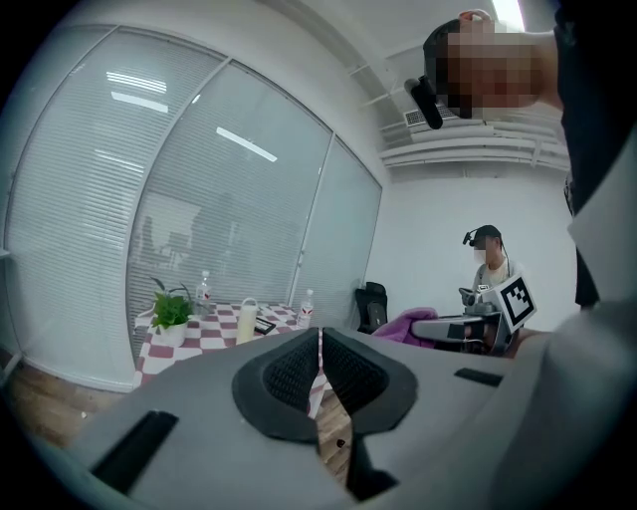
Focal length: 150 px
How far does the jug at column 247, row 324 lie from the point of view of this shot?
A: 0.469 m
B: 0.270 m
A
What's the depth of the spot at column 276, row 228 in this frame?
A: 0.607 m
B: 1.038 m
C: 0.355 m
B
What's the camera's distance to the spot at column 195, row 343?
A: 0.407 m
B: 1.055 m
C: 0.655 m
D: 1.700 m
A
